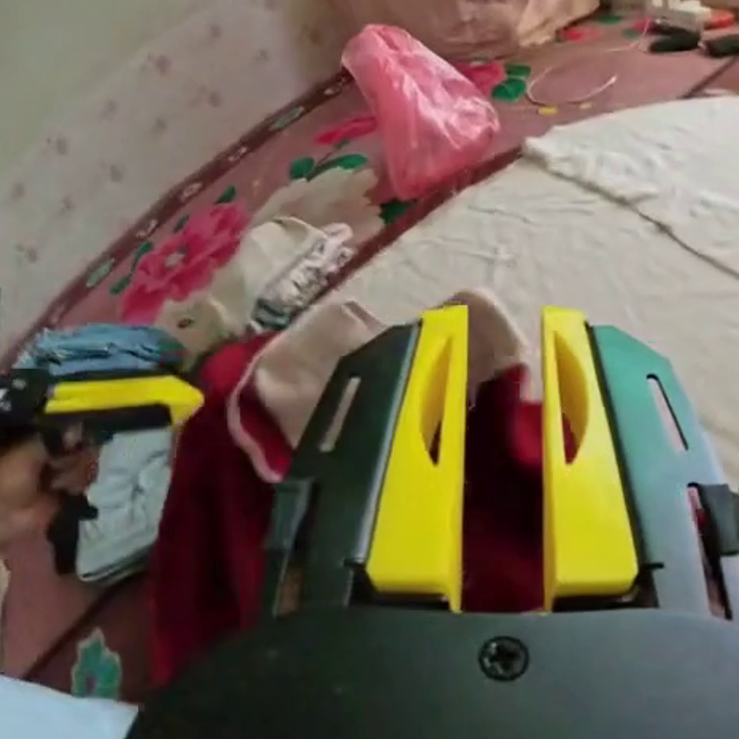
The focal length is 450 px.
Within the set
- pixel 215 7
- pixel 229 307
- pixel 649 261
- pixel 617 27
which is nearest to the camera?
pixel 649 261

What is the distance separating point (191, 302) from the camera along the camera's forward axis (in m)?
1.240

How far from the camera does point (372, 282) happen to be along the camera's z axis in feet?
2.256

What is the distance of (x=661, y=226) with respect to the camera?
47.4 centimetres

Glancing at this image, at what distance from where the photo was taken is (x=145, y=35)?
1666mm

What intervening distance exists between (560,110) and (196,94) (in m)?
1.849

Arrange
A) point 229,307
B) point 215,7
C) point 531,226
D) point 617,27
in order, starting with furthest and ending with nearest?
point 215,7 > point 617,27 > point 229,307 > point 531,226

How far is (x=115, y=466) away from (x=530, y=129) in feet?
3.788

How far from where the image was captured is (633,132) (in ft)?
1.982

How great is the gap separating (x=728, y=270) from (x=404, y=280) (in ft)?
1.464

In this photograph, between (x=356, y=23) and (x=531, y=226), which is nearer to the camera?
(x=531, y=226)

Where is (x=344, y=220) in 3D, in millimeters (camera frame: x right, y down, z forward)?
(-72, -358, 1059)

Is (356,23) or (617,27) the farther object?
(356,23)

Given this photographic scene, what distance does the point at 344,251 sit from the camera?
893 millimetres

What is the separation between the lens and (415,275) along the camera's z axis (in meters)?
0.649

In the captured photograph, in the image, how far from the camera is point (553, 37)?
4.063 ft

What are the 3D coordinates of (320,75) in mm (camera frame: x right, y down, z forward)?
(-344, -1514, 2070)

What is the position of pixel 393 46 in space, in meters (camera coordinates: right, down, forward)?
(0.012, -0.669, 0.792)

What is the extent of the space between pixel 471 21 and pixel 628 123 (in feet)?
3.629

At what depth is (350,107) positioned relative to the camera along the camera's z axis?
1.641m

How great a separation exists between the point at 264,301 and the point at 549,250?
516 mm

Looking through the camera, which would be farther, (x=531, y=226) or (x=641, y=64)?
(x=641, y=64)

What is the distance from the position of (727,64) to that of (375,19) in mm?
1523
